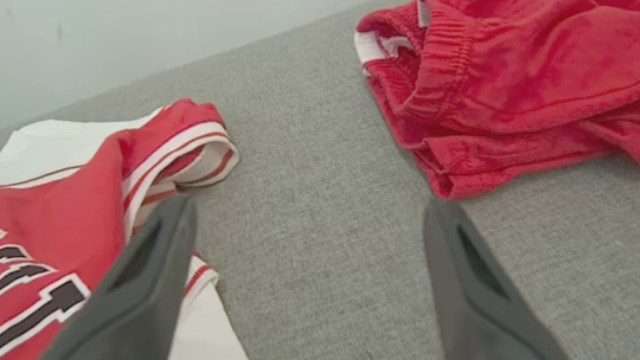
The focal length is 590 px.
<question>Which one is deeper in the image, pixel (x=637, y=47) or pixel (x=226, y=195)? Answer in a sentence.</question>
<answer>Between pixel (x=226, y=195) and pixel (x=637, y=47), the one lying at greater depth is pixel (x=226, y=195).</answer>
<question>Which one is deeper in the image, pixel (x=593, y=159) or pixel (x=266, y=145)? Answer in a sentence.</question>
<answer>Between pixel (x=266, y=145) and pixel (x=593, y=159), the one lying at greater depth is pixel (x=266, y=145).</answer>
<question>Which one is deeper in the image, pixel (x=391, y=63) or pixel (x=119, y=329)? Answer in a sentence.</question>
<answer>Between pixel (x=119, y=329) and pixel (x=391, y=63), the one lying at greater depth is pixel (x=391, y=63).</answer>
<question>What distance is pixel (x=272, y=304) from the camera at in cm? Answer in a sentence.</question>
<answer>The depth of pixel (x=272, y=304) is 21.4 centimetres.</answer>
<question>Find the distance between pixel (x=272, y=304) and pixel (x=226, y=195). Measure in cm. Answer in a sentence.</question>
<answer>The 3D distance between pixel (x=272, y=304) and pixel (x=226, y=195) comes to 7.3 centimetres.</answer>
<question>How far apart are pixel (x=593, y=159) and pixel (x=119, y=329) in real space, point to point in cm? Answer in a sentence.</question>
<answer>distance from pixel (x=593, y=159) to pixel (x=119, y=329) is roughly 21.0 centimetres</answer>
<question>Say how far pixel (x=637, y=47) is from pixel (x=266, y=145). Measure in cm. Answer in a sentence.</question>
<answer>Measured in 3D, the distance from pixel (x=637, y=47) to pixel (x=266, y=145) is 17.0 centimetres.</answer>
